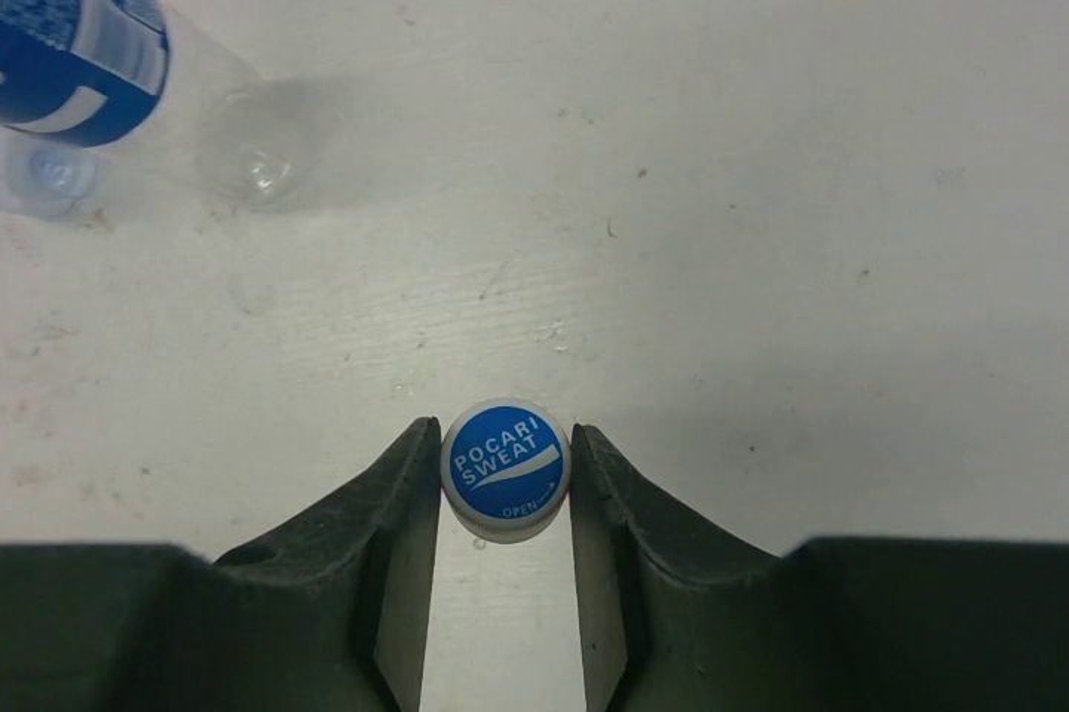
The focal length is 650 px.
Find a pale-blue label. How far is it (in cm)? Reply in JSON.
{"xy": [507, 459], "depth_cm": 13.7}
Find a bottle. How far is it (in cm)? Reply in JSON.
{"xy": [95, 73], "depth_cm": 18.9}
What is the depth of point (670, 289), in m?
0.29
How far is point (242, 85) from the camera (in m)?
0.32
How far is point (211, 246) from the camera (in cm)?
31.7
